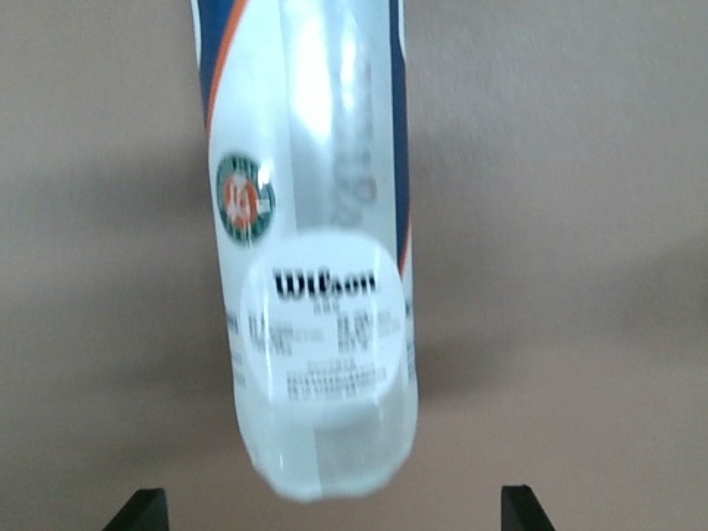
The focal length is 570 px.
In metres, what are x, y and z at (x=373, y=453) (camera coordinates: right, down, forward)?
(0.007, 0.072, 0.212)

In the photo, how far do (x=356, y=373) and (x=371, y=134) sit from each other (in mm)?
83

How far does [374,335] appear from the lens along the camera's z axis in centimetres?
20.1

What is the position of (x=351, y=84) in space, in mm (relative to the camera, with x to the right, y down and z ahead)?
(-1, -57, 180)

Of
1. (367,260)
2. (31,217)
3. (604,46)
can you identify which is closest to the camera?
(367,260)

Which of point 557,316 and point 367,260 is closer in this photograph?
point 367,260

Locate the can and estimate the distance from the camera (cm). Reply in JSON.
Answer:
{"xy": [317, 231], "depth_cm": 18.7}

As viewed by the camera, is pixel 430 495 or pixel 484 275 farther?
pixel 430 495

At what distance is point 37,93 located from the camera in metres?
0.245

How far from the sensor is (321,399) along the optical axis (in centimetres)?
20.1

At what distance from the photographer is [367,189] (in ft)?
0.619

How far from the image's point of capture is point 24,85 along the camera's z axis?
244mm

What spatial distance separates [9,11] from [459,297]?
0.736 ft

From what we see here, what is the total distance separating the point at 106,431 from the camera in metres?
0.280

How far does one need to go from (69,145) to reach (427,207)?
0.157 metres

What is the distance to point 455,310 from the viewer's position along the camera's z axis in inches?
10.39

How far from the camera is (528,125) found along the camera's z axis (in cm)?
24.5

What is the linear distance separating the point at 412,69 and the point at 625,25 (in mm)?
90
